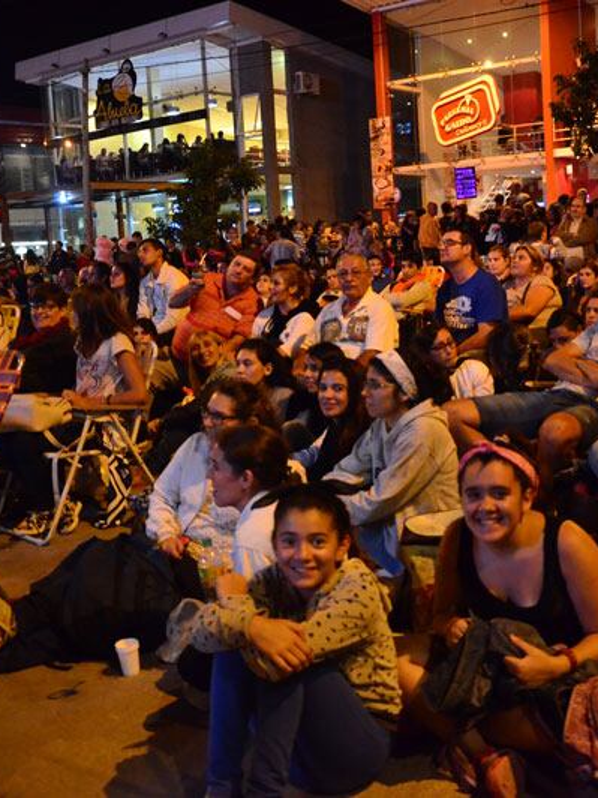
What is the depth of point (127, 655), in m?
3.777
